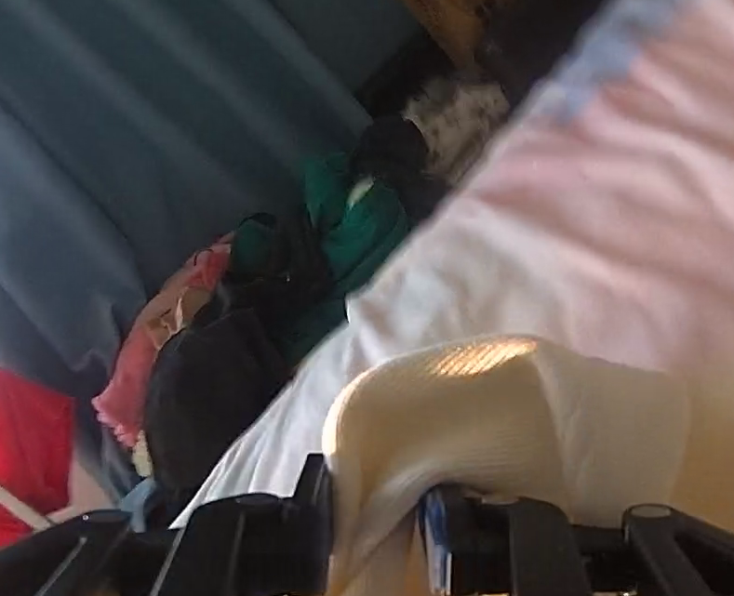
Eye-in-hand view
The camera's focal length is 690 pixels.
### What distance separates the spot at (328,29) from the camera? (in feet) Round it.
5

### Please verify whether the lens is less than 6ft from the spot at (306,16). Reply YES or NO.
YES

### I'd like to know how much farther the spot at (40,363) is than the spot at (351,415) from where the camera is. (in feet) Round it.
4

